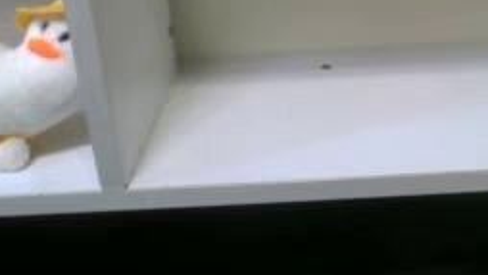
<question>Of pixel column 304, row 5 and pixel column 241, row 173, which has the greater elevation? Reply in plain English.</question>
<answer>The one that's higher is pixel column 304, row 5.</answer>
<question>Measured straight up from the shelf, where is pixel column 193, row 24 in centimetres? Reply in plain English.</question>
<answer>Relative to the shelf, the height of pixel column 193, row 24 is 2.6 centimetres.</answer>
